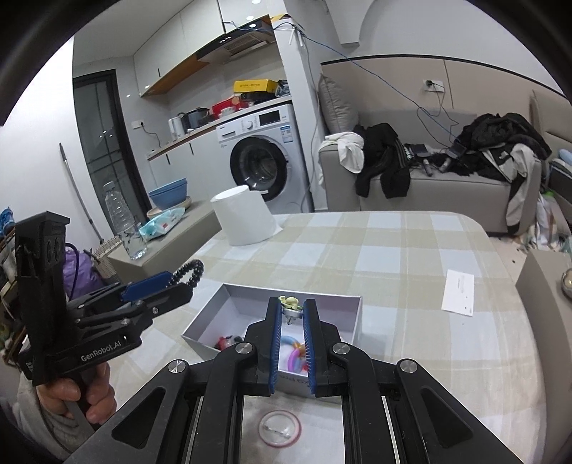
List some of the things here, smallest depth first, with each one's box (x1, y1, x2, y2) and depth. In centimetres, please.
1. colorful plastic ring: [287, 348, 300, 372], 22.4 cm
2. white paper card: [442, 269, 474, 316], 23.8 cm
3. white cardboard box: [182, 284, 363, 397], 29.6 cm
4. clear plastic bottle: [104, 182, 147, 260], 44.0 cm
5. white paper roll: [211, 186, 282, 246], 48.7 cm
6. gray sofa: [108, 201, 221, 283], 60.6 cm
7. blue plastic bowl: [149, 179, 187, 210], 68.6 cm
8. black jacket: [354, 123, 410, 198], 108.0 cm
9. yellow box: [233, 79, 278, 94], 119.3 cm
10. gray sofa: [319, 110, 542, 234], 122.1 cm
11. white washing machine: [216, 104, 314, 214], 135.1 cm

